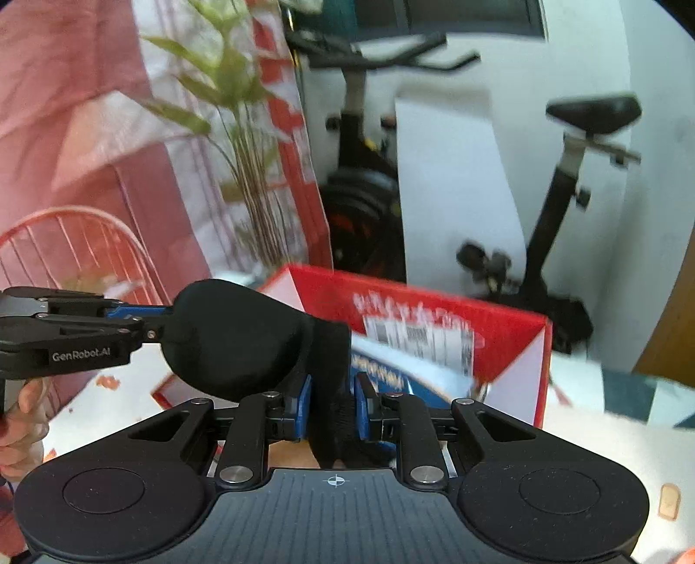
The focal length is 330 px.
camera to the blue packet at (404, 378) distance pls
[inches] 11.7 inches
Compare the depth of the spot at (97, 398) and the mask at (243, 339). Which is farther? the spot at (97, 398)
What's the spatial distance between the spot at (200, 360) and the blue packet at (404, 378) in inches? 7.5 inches
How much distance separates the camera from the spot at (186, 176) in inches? 21.5 inches
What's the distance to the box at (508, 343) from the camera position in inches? 11.2 inches
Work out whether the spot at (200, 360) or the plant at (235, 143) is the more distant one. the plant at (235, 143)
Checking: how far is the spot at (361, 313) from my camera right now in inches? 14.6 inches
